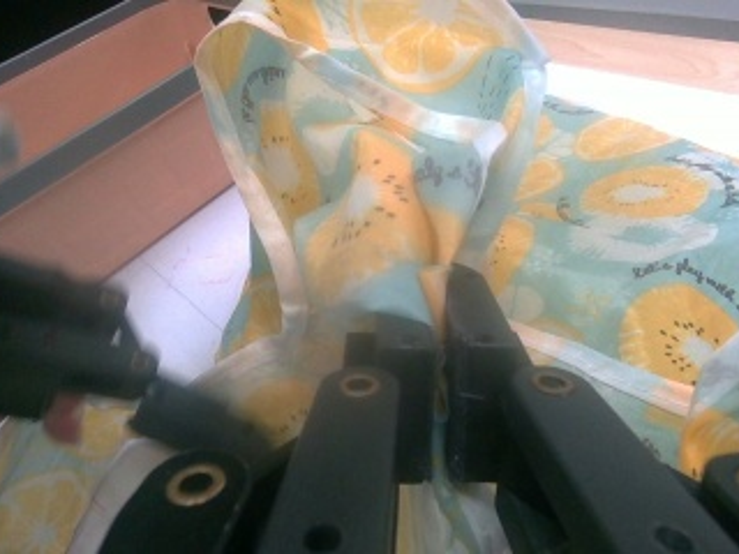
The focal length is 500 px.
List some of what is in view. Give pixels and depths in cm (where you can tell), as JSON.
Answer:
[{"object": "bin", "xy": [86, 174], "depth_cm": 28.3}, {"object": "cloth", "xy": [629, 218]}]

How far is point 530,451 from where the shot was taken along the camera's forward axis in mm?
62

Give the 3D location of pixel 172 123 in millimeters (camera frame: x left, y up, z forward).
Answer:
(118, 92, 303)

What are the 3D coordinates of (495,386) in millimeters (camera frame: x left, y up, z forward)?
(-19, -17, 77)

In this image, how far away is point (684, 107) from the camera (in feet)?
0.988

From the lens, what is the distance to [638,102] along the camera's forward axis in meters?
0.313

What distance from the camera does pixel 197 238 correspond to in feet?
1.088

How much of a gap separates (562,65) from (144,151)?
29.3 centimetres

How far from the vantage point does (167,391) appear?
13.7 cm

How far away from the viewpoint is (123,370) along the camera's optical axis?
141mm

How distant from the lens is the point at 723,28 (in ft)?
4.444

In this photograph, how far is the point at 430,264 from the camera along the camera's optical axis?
100mm

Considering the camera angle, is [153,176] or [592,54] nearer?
[153,176]

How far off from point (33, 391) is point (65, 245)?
0.186 meters

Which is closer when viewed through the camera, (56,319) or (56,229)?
(56,319)

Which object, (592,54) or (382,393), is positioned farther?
(592,54)

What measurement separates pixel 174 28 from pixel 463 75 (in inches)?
16.24

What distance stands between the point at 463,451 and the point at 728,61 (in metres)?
0.402
